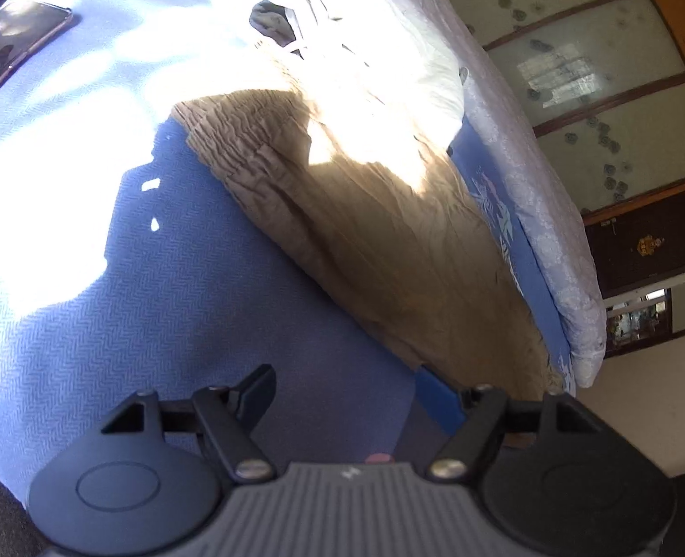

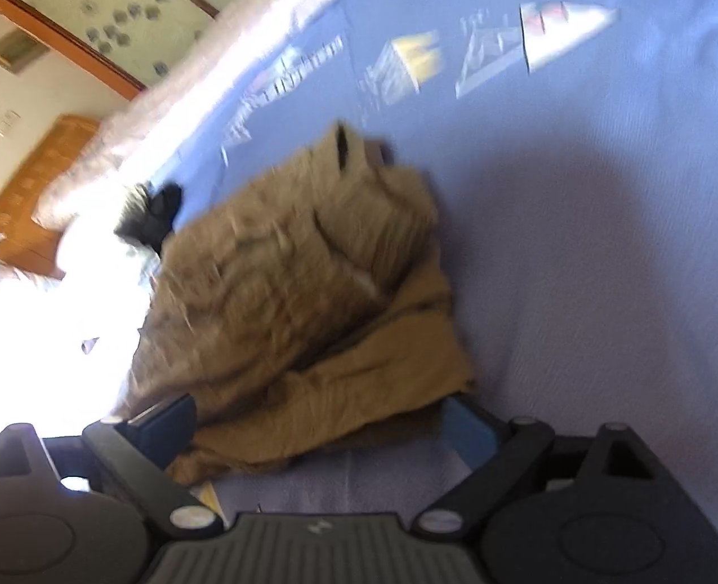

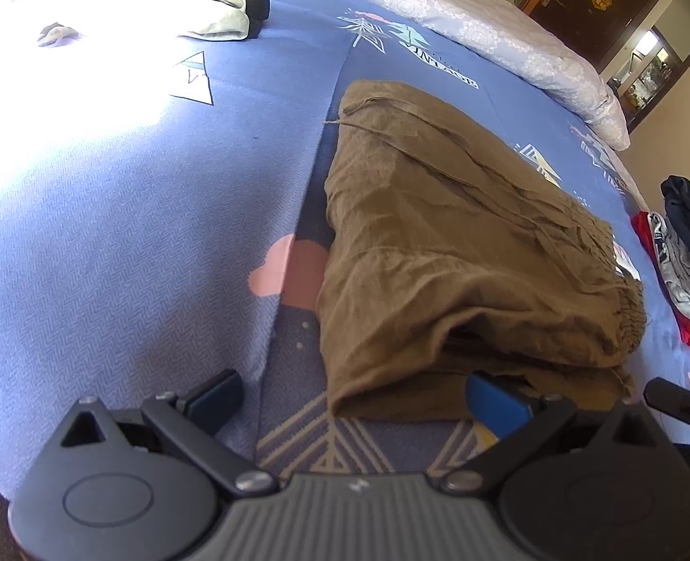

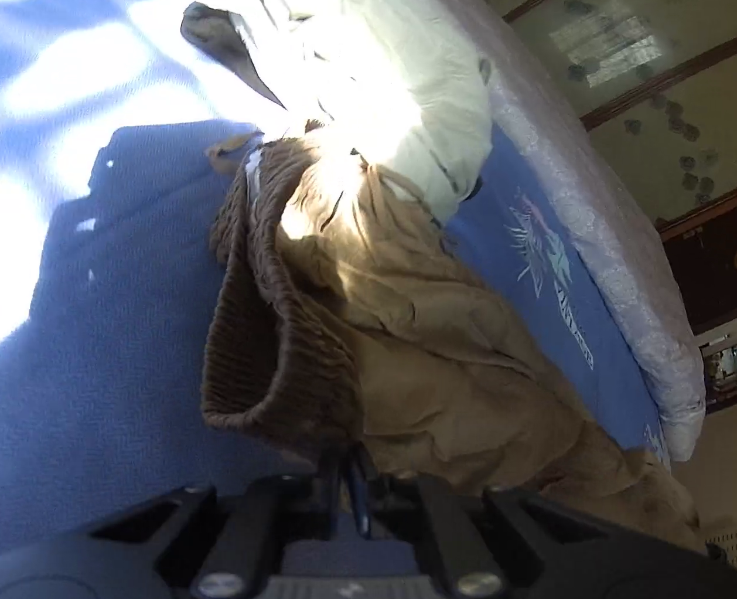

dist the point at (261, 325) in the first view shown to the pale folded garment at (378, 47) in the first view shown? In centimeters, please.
about 31.0 centimeters
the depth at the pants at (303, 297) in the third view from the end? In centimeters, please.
about 20.6 centimeters
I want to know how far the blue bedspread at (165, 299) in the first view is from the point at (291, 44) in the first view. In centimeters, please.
about 28.1 centimeters
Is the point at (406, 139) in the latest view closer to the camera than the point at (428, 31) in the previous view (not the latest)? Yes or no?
yes
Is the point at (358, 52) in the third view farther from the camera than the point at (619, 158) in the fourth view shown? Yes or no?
no
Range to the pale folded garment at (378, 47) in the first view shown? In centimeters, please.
about 29.4 centimeters
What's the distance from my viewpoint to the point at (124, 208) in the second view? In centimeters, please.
about 61.0 centimeters
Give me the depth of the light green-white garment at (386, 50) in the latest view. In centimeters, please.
about 35.2 centimeters
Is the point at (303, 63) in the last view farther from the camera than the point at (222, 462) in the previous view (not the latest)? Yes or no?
yes
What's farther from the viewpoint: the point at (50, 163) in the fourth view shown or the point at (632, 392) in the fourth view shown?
the point at (632, 392) in the fourth view shown
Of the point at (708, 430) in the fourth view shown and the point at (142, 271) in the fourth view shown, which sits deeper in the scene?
the point at (708, 430) in the fourth view shown
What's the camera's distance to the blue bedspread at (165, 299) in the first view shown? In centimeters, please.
about 15.1 centimeters
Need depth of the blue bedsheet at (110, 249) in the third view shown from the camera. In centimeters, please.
about 15.8 centimeters
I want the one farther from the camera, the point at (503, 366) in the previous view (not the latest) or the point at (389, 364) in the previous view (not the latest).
the point at (503, 366) in the previous view (not the latest)
